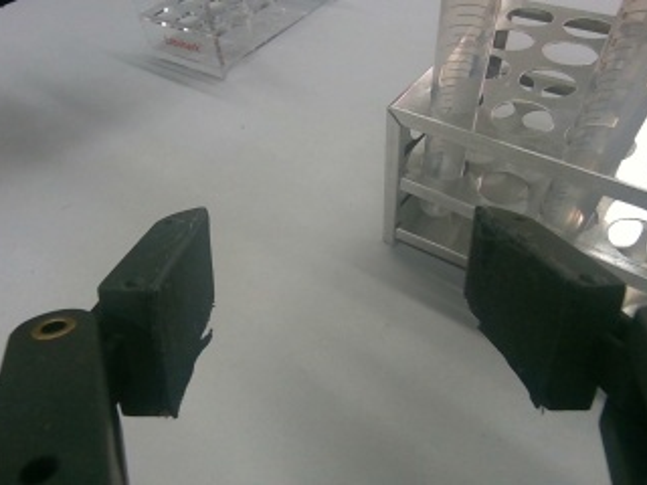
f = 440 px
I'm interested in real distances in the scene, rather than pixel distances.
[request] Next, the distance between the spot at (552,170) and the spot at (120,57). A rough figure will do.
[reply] 34 centimetres
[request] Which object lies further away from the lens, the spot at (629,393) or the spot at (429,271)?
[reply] the spot at (429,271)
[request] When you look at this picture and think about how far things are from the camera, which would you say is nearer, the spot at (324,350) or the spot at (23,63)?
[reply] the spot at (324,350)
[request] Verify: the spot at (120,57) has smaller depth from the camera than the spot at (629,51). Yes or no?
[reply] no
